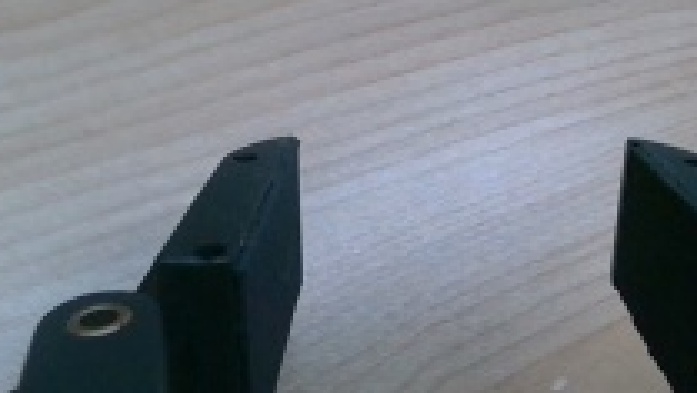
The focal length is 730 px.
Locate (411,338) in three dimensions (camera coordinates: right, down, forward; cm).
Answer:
(1.1, 2.4, 12.4)

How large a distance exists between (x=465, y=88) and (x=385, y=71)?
0.058 ft

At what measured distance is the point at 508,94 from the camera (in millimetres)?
157

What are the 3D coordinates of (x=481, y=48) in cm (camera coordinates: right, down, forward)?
(3.1, -3.4, 16.3)

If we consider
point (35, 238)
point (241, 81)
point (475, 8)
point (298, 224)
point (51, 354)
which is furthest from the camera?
point (475, 8)

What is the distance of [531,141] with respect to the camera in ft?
0.494

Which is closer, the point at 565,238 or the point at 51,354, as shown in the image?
the point at 51,354

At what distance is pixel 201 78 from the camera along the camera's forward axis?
0.144 meters

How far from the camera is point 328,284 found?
126 mm

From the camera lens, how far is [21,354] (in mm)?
112

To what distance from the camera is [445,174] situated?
14.2cm

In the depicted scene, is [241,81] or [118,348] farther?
[241,81]

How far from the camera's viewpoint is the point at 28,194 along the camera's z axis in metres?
0.125

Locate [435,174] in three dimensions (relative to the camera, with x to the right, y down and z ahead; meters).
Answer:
(0.017, -0.004, 0.142)

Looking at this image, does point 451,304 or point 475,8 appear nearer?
point 451,304

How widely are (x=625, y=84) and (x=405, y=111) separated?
2.21 inches

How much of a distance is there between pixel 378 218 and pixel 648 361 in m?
0.055

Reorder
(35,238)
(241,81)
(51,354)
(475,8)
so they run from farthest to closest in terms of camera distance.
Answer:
(475,8) → (241,81) → (35,238) → (51,354)

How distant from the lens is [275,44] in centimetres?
15.3

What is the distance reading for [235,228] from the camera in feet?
0.252

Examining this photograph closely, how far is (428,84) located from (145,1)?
62mm

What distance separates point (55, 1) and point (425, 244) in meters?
0.089

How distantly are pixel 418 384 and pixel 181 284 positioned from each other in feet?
0.196
